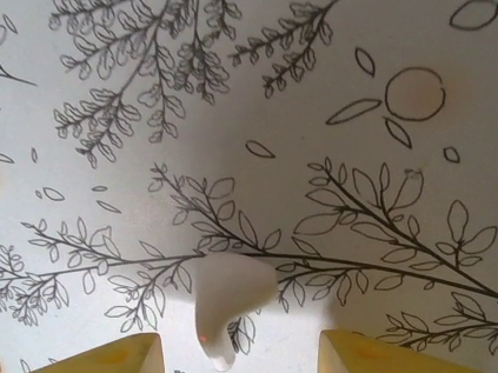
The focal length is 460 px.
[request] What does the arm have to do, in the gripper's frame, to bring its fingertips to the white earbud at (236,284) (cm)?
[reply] left by 0.1 centimetres, up by 1.1 centimetres and forward by 0.8 centimetres
